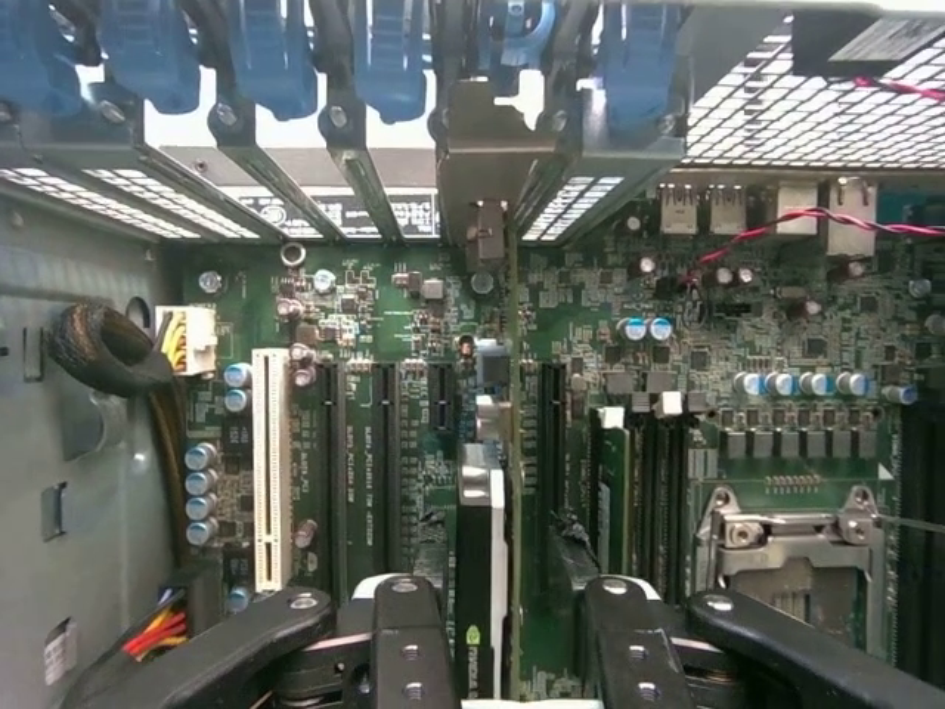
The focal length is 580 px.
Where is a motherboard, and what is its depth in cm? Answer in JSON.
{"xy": [684, 414], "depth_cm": 20.7}
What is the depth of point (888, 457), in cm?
22.6
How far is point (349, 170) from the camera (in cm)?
12.5
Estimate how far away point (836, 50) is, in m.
0.085
